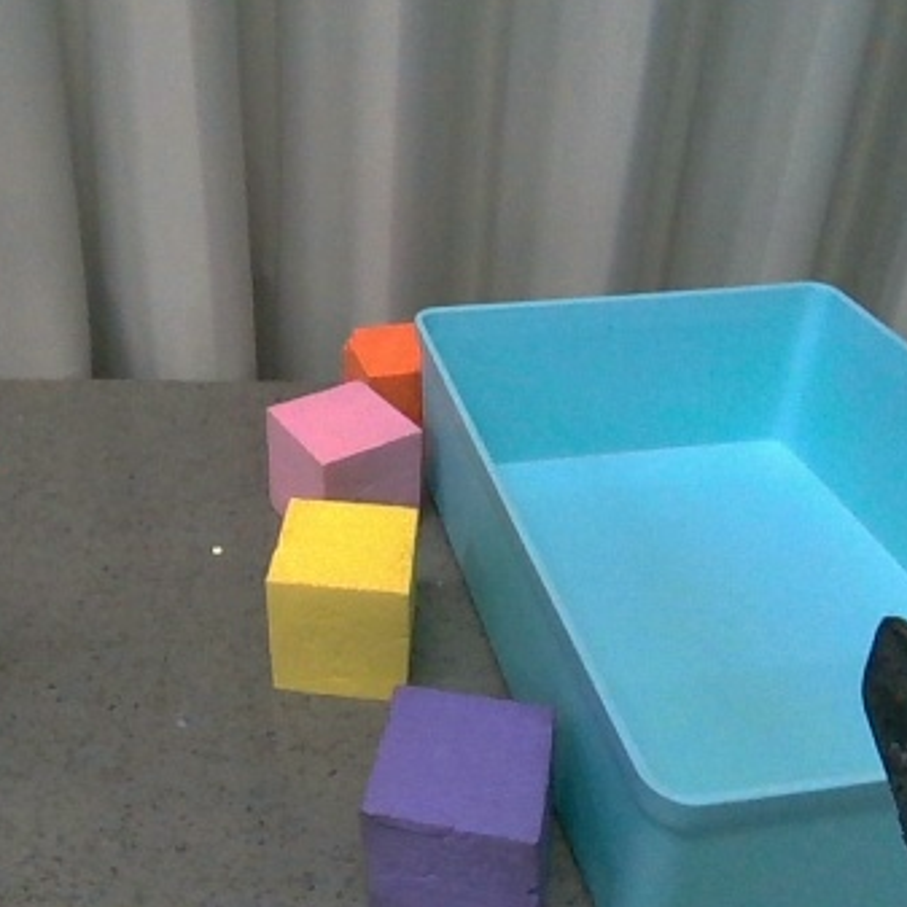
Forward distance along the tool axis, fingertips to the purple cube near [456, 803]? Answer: ~6.3 inches
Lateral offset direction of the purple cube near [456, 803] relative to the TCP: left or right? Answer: Right
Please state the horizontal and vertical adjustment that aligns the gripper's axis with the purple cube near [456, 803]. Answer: Right: 1.4 inches, down: 8.4 inches
